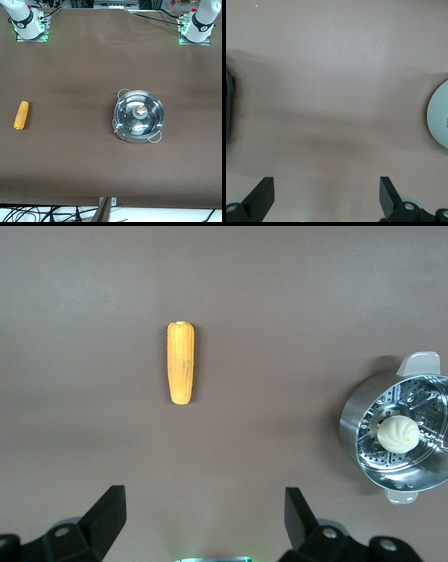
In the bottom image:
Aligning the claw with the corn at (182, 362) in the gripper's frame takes 6.5 cm to the left and 8.0 cm up.
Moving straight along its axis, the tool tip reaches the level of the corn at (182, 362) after 34.5 cm.
